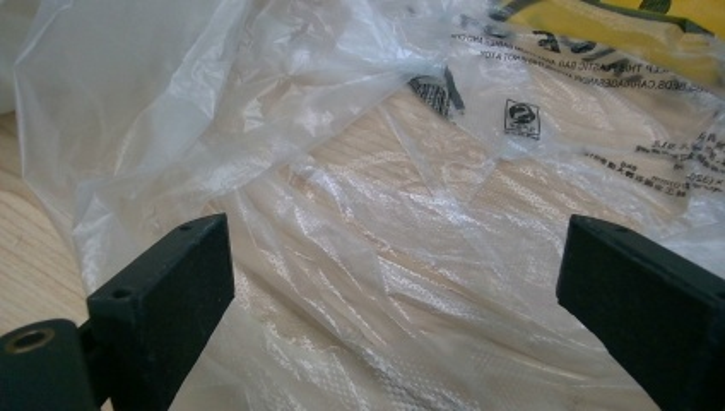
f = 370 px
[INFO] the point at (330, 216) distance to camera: 0.130 m
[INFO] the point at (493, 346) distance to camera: 0.114 m
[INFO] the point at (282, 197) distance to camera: 0.132 m
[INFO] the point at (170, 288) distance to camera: 0.065 m
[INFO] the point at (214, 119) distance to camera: 0.133 m
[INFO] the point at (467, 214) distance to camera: 0.135 m
